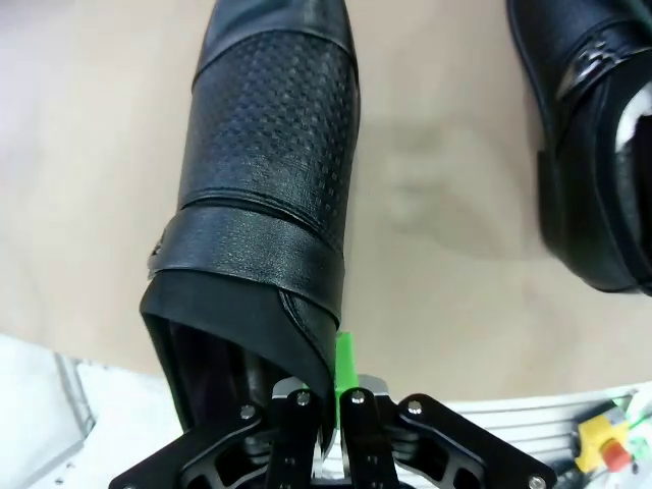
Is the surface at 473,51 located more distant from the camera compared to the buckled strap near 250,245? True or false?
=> true
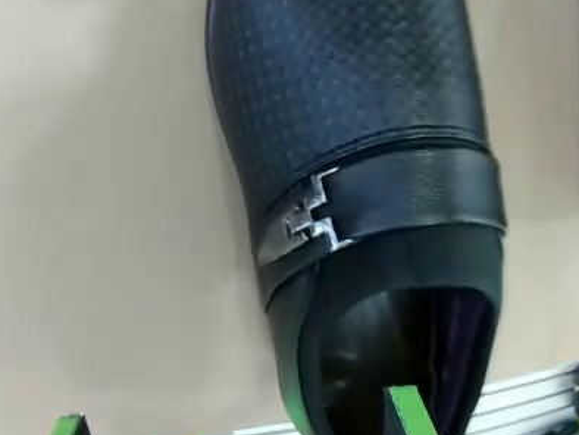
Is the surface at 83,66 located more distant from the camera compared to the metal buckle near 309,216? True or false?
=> true
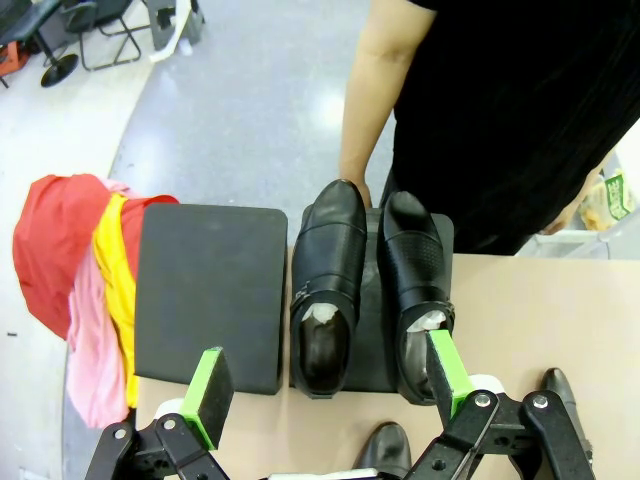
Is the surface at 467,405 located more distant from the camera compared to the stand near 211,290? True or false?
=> false
